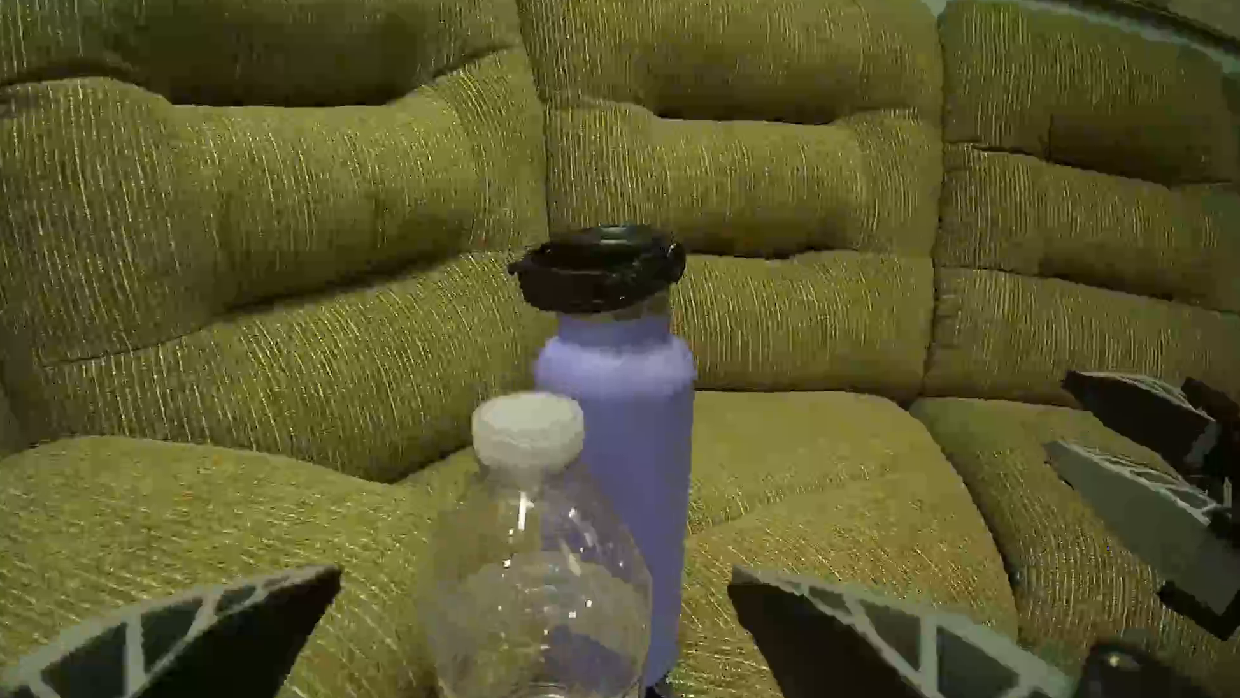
<question>A tally swapped the sizes of the two items. Which item, the bottle at (535, 614) or the cap at (524, 430), did it record as the large one?</question>
<answer>The cap.</answer>
<question>Which one is the better candidate to cover up the other by being placed over it, the cap at (524, 430) or the bottle at (535, 614)?</question>
<answer>The bottle.</answer>
<question>Scanning upward from the bottom edge of the image, which of the bottle at (535, 614) or the cap at (524, 430) do you hit last?</question>
<answer>The cap.</answer>
